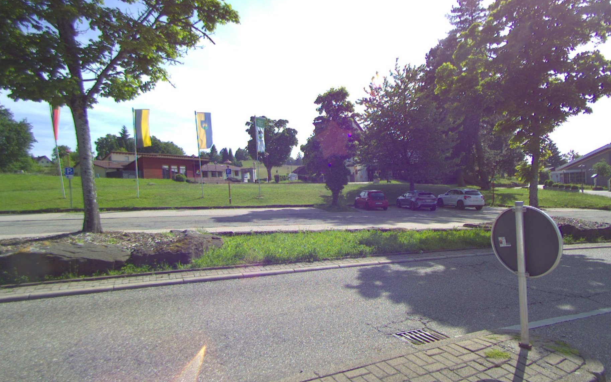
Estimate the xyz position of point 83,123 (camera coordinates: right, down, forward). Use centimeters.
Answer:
(-453, -132, 678)

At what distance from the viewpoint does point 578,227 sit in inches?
430

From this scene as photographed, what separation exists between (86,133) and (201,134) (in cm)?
2209

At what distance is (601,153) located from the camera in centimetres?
6641

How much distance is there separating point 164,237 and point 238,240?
5.30 ft

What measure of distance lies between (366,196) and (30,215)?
21018 mm

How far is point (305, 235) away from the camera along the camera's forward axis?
9.00 metres

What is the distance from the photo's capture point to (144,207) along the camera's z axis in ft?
78.8

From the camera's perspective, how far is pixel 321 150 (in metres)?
25.4

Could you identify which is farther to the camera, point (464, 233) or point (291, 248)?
point (464, 233)

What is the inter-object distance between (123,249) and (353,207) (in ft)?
66.0

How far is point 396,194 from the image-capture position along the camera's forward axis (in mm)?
31834

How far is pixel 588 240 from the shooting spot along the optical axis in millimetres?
10367

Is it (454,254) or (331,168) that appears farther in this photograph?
(331,168)

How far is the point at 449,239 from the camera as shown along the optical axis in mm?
9349

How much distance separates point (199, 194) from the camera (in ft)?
93.9

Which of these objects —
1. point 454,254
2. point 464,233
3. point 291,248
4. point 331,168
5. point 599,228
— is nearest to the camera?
point 291,248

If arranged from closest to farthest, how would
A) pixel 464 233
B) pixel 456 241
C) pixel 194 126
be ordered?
pixel 456 241 < pixel 464 233 < pixel 194 126

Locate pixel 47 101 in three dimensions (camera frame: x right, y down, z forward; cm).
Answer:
(-548, -182, 706)

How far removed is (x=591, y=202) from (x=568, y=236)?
866 inches

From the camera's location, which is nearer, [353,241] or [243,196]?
[353,241]

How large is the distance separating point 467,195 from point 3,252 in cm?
2634

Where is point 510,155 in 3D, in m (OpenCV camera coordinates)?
(22.16, -3.63, 35.63)
